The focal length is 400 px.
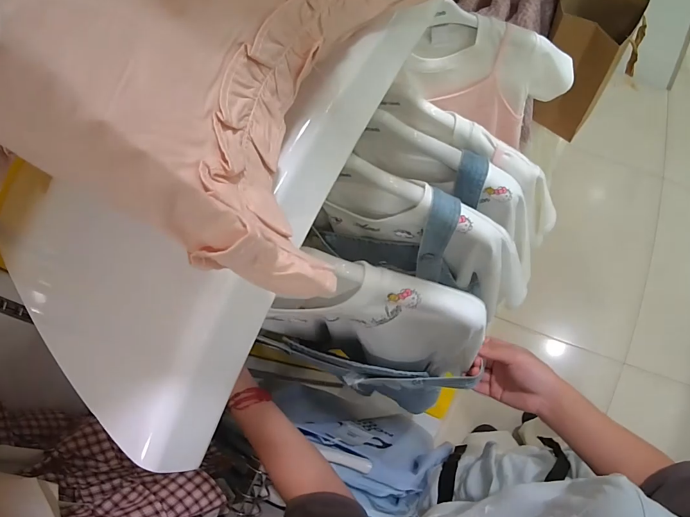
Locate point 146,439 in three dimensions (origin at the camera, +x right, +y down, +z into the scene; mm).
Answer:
(-87, 77, 142)

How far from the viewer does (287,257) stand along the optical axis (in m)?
0.092

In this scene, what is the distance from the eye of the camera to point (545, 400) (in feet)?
1.188

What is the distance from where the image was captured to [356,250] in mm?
531

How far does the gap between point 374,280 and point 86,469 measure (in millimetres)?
393

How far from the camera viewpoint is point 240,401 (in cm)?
42.9

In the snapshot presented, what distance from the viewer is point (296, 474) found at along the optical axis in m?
0.384

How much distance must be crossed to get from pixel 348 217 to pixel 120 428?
368mm

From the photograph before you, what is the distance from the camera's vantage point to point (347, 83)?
0.570 feet

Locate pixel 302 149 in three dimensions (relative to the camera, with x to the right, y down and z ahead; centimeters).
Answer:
(-1.9, -4.7, 16.6)

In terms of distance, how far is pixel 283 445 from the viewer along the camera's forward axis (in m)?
0.400

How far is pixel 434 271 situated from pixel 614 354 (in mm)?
1013

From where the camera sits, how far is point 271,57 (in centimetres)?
12.6

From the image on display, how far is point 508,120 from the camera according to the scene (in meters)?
0.596

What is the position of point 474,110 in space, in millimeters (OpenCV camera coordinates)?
(205, -238, 579)

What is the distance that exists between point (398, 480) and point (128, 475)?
0.383 metres
